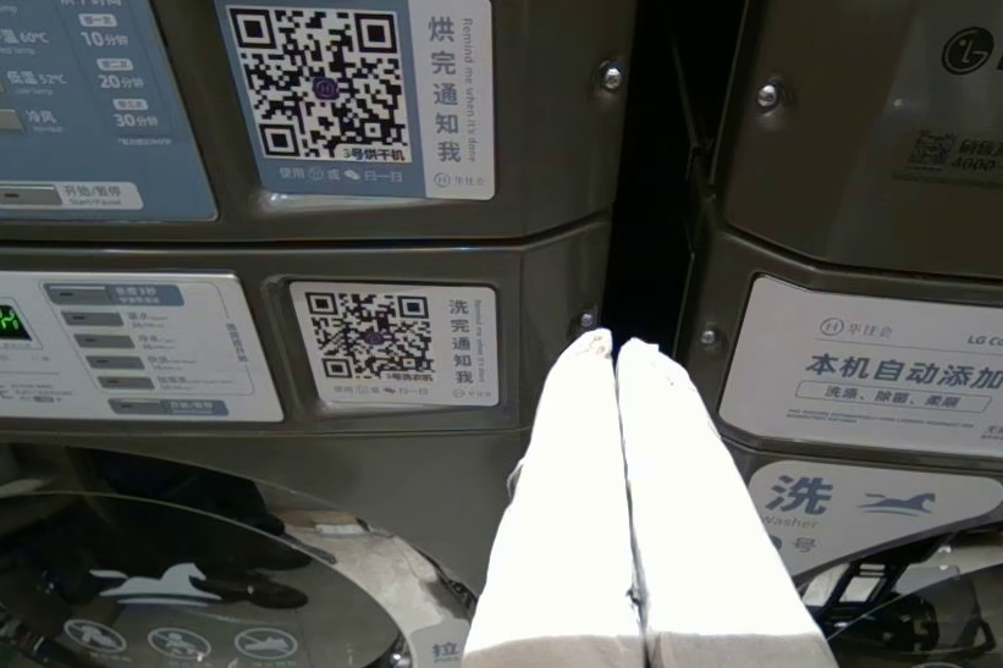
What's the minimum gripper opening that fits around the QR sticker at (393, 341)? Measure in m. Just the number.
0.100

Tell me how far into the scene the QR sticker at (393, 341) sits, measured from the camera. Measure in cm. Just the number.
41.3

